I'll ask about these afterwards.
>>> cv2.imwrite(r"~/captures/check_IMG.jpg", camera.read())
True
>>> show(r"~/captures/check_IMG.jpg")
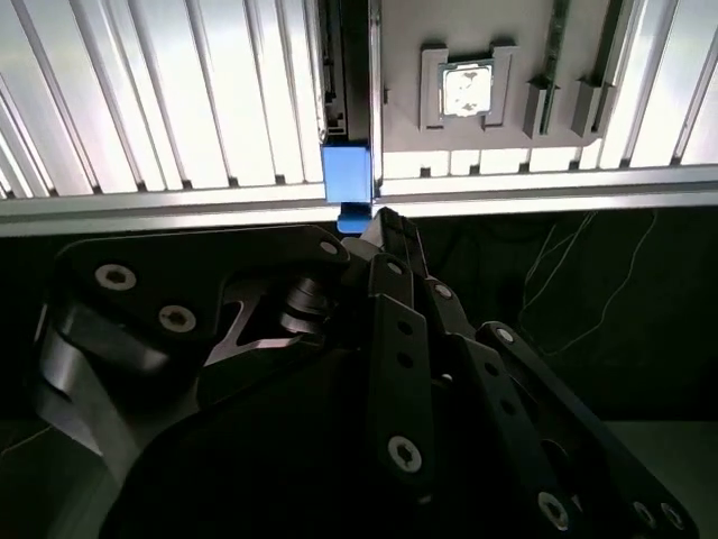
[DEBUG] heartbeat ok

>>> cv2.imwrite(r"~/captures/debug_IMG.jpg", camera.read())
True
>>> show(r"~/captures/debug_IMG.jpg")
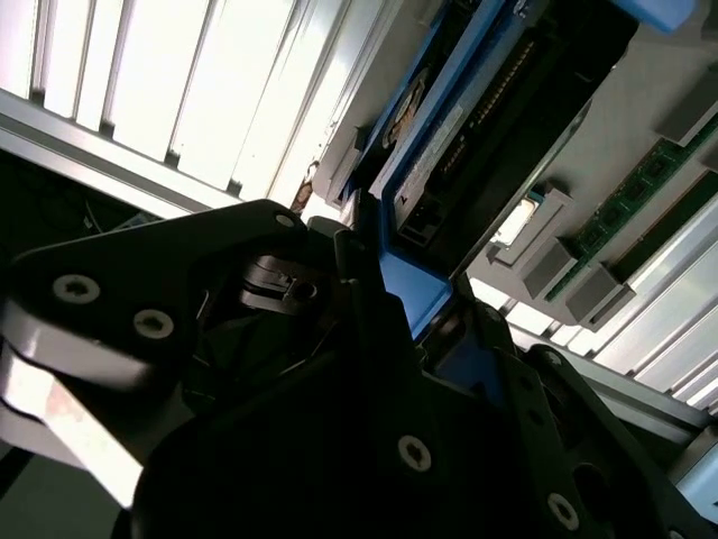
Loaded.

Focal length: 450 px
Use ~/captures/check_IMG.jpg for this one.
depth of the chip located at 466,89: 30.6 centimeters
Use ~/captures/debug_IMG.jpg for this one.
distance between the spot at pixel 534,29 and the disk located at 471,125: 2.7 centimeters
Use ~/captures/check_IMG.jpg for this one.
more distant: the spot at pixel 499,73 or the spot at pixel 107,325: The spot at pixel 499,73
